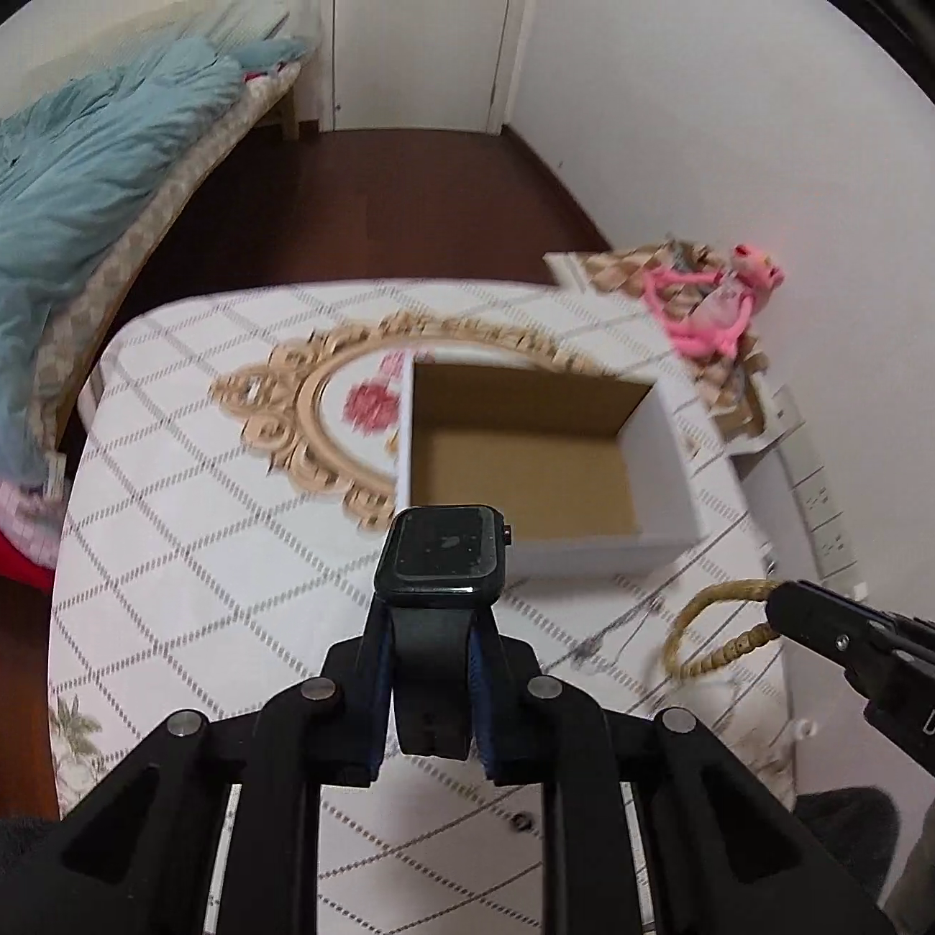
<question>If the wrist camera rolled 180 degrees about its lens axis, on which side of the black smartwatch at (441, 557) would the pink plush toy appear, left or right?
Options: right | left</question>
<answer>left</answer>
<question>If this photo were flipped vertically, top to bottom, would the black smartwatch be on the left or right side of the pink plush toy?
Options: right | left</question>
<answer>left</answer>
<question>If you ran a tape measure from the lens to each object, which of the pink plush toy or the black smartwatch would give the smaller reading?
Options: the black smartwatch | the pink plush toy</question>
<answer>the black smartwatch</answer>
